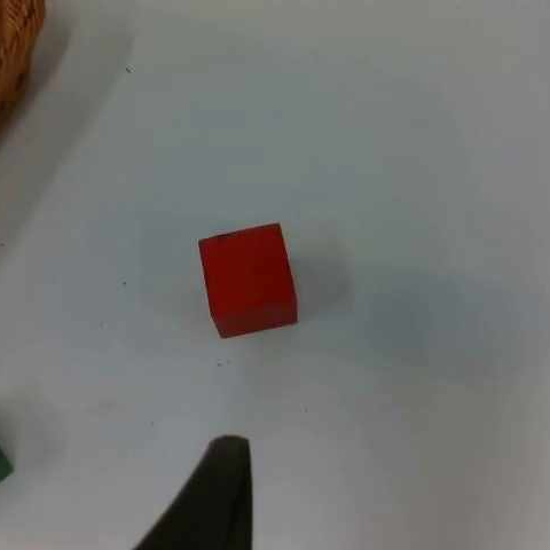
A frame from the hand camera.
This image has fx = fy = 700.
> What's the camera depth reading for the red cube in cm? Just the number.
39.7
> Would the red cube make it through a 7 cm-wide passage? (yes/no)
yes
